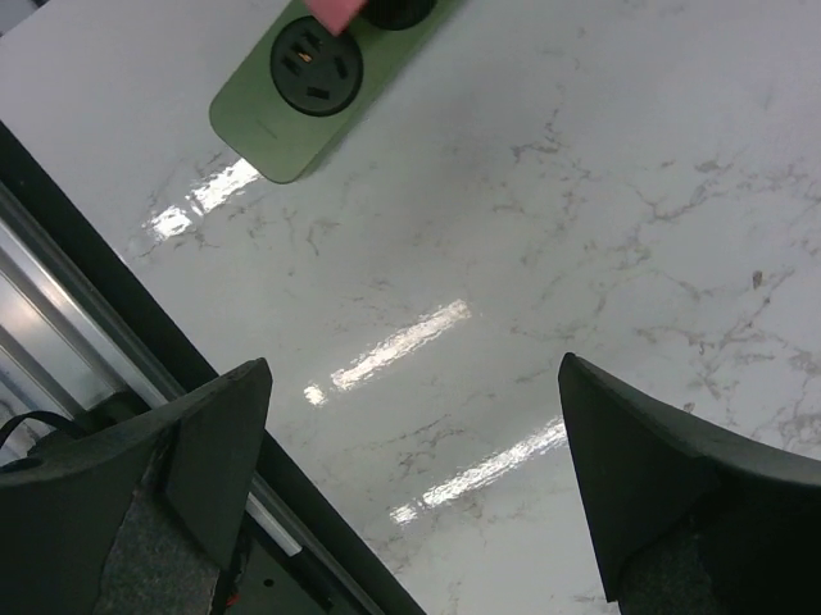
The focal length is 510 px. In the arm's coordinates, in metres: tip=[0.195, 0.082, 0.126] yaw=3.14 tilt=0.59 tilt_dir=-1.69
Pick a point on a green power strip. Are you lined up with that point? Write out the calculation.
Green power strip: at (289, 109)
Spot straight below the gripper: (397, 277)
Offset right in the image ≈ -0.044 m
Offset up in the image ≈ 0.081 m
Image right, in the arm's axes = (cos(yaw), sin(yaw)) = (cos(3.14), sin(3.14)) = (-1.000, 0.002)
Image up, in the arm's axes = (-sin(yaw), cos(yaw)) = (-0.002, -1.000)
Move = offset right · image right + offset up · image up = -0.044 · (-1.000, 0.002) + 0.081 · (-0.002, -1.000) = (0.044, -0.081) m
Goal = tip + move = (0.195, 0.082) + (0.044, -0.081) = (0.239, 0.001) m
Length of the move = √(0.044² + (-0.081)²) = 0.092 m
Lined up (within 0.02 m)? 0.092 ≥ 0.02, so no
